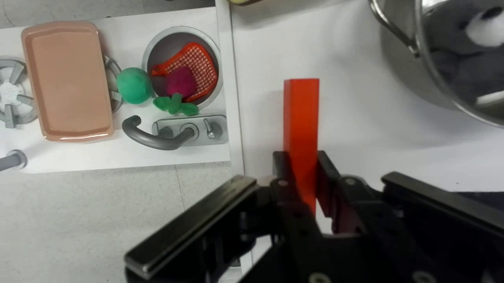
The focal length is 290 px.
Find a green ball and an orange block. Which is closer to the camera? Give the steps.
Green ball: at (135, 89), depth ≈ 52.3 cm
Orange block: at (300, 89), depth ≈ 15.0 cm
Compare the depths: 15.0 < 52.3
Closer: orange block
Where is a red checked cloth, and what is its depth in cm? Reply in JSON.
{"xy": [193, 58], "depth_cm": 59.1}
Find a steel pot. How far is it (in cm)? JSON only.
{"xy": [404, 20], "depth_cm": 14.2}
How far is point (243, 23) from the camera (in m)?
0.186
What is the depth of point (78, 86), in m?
0.552
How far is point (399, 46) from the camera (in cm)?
18.7
